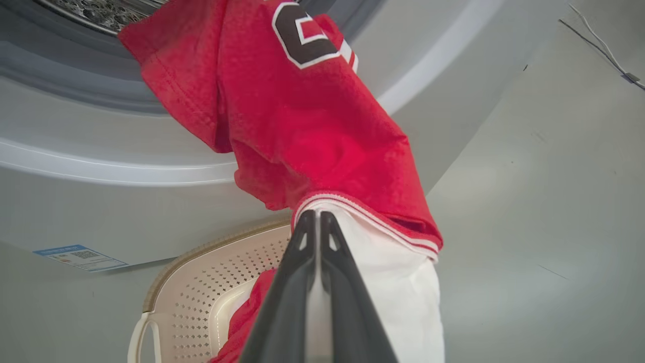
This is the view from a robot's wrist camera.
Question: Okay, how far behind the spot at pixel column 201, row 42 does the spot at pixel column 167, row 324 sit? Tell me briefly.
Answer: Roughly 146 millimeters.

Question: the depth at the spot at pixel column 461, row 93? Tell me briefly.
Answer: It's 207 millimeters away.

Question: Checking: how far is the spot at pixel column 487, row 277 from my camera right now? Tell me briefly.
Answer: 524 millimeters or so.

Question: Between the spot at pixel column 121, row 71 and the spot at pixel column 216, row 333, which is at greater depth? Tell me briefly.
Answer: It would be the spot at pixel column 216, row 333.

